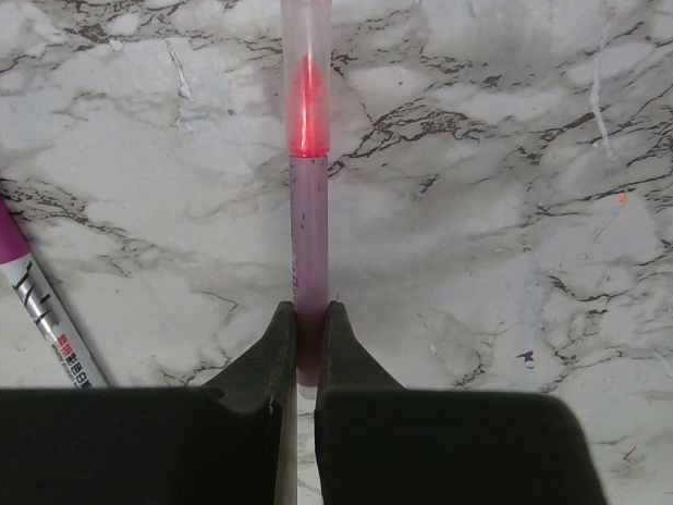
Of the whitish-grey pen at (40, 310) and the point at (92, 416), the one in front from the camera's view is the point at (92, 416).
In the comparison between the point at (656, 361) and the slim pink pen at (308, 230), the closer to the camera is the slim pink pen at (308, 230).
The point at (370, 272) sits sixteen centimetres from the camera.
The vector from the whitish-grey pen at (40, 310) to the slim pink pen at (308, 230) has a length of eleven centimetres.
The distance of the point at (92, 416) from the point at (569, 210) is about fifteen centimetres.
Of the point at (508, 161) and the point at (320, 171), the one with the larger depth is the point at (508, 161).
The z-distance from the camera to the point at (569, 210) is fifteen centimetres.
